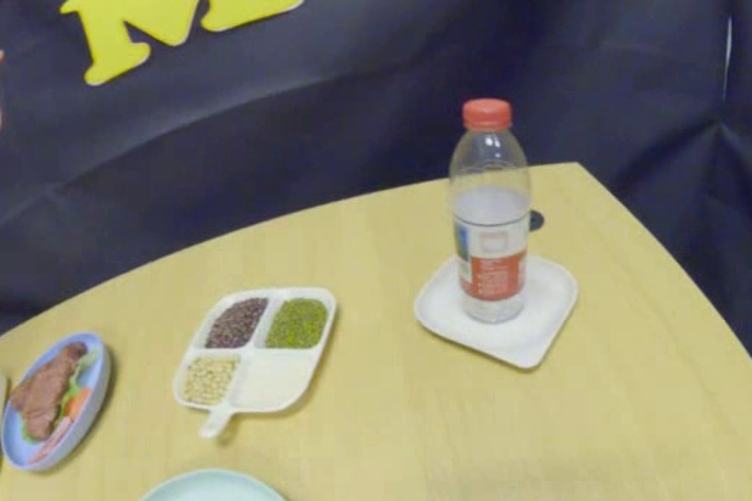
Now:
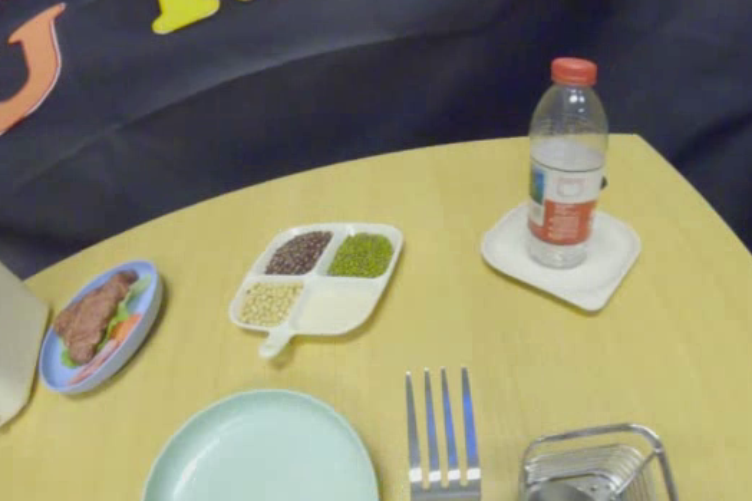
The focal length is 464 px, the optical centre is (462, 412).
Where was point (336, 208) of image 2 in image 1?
[272, 271]
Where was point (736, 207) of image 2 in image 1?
[684, 227]
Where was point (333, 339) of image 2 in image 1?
[272, 415]
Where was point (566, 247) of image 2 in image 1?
[499, 301]
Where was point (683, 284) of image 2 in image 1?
[624, 328]
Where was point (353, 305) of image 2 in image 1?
[290, 378]
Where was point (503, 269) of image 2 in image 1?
[436, 330]
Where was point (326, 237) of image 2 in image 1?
[262, 304]
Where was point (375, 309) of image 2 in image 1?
[311, 381]
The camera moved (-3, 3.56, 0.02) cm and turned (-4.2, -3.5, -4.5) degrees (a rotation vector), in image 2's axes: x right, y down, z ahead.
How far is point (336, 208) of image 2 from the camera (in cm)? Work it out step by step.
In image 1: (272, 271)
Lens distortion: too large to triangulate
Estimated depth ≈ 51.6 cm
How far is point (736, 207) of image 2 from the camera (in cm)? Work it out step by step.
In image 1: (684, 227)
Lens distortion: too large to triangulate
Estimated depth ≈ 78.7 cm
